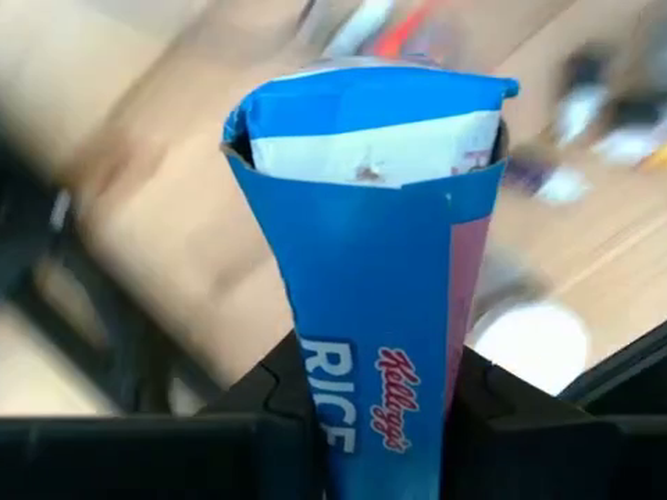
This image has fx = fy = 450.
camera to the spot at pixel [46, 385] longer than camera to the spot at pixel [416, 146]? Reply YES or NO.
Answer: YES
camera to the spot at pixel [246, 392] longer than camera to the spot at pixel [589, 371]? Reply YES or NO.
Answer: NO
camera to the spot at pixel [141, 107] longer than camera to the spot at pixel [159, 468]? Reply YES or NO.
Answer: YES
The spot at pixel [254, 39] is how far from the camera? Tell me briefly.
Answer: The depth is 10.6 inches.
Could you work out the distance between the spot at pixel [159, 468] and the spot at pixel [589, 371]? Tell me briefly.
Answer: Roughly 13.6 inches.
how far the spot at pixel [246, 392] from the spot at pixel [416, 146]
Tell me briefly.
Answer: Straight line: 1.7 inches.
I'm wondering how far the spot at pixel [141, 107] is from the spot at pixel [46, 385]. Tell me briefly.
Answer: Roughly 8.9 inches.
